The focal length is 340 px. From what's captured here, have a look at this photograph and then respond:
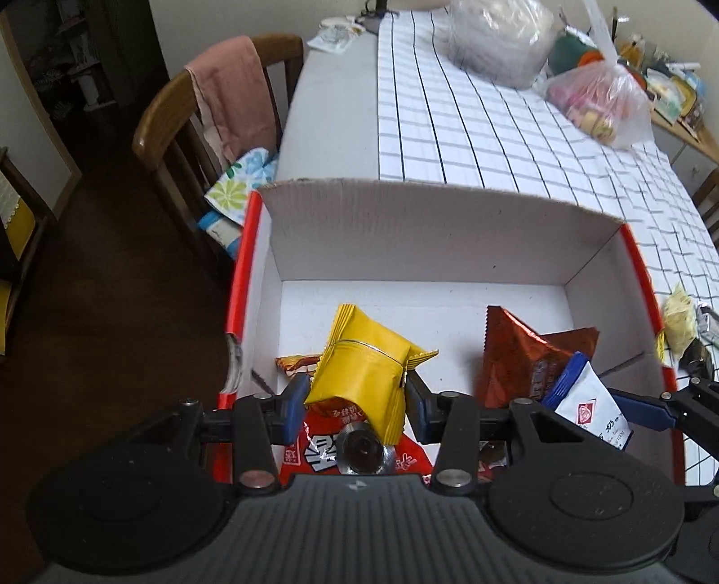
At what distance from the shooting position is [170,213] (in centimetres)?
49.0

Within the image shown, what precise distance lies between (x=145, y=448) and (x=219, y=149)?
2.109 ft

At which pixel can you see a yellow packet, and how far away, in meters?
[364, 364], 0.134 meters

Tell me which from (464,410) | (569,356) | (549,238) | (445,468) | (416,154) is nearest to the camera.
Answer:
(445,468)

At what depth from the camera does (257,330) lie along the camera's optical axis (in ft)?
0.624

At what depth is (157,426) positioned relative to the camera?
0.247 feet

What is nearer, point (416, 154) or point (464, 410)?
point (464, 410)

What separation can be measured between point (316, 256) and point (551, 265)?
203 millimetres

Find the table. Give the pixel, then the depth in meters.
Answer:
[342, 112], 0.397 meters

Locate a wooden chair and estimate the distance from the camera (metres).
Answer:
[166,117], 0.406 metres

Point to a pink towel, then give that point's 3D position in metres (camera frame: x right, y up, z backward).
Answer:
(234, 95), at (-0.225, 0.380, -0.511)

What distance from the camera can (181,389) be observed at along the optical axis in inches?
35.87

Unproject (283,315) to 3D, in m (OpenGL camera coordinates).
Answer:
(-0.058, -0.013, -0.265)

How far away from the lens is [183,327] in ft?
3.300

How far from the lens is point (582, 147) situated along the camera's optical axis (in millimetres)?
408

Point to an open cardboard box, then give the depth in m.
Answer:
(405, 225), 0.223 m

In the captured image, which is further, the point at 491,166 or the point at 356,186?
the point at 491,166

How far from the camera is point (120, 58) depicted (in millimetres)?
1373

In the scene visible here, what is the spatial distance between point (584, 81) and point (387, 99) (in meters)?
0.361

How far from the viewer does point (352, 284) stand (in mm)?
280

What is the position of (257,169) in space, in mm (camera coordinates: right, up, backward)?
(-195, 258, -614)

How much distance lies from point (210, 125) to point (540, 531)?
2.226ft
